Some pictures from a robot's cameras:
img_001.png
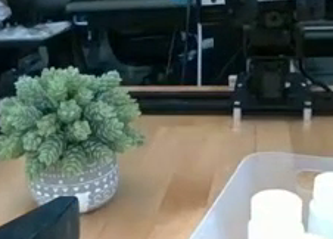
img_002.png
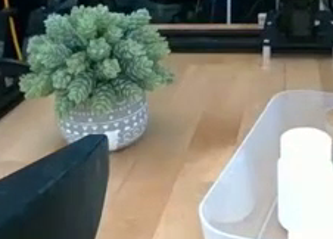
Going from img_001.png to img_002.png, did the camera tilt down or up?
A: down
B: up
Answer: A
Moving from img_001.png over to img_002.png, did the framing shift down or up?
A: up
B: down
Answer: B
